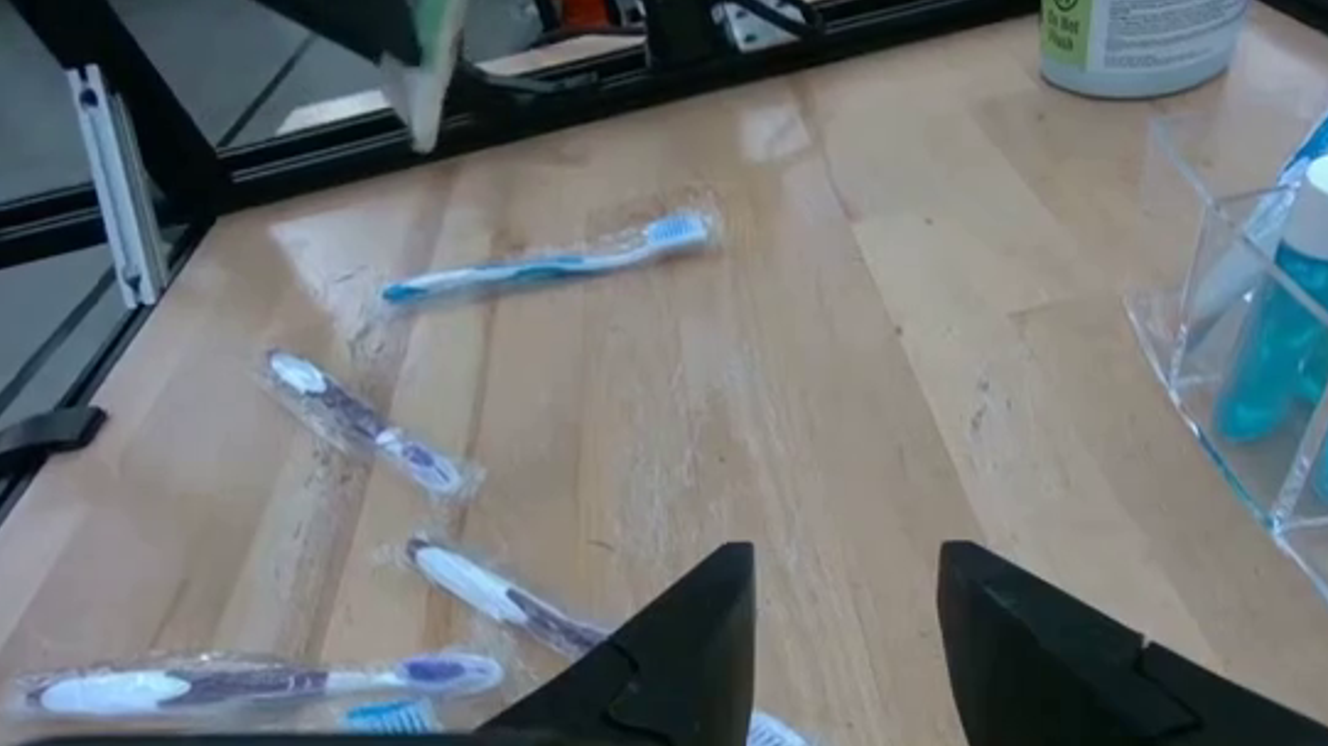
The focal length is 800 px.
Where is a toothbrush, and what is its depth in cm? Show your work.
Pixel: (676, 234)
Edges: (390, 304), (710, 225)
Size in pixels = √((710 - 390)² + (304 - 225)²) = 330 px
Physical size ≈ 18.3 cm
Distance from the camera = focal length · physical size / size in pixels = 800 · 18.3 / 330 = 44.4 cm
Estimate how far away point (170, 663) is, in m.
0.280
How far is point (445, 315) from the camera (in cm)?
41.8
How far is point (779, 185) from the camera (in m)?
0.448
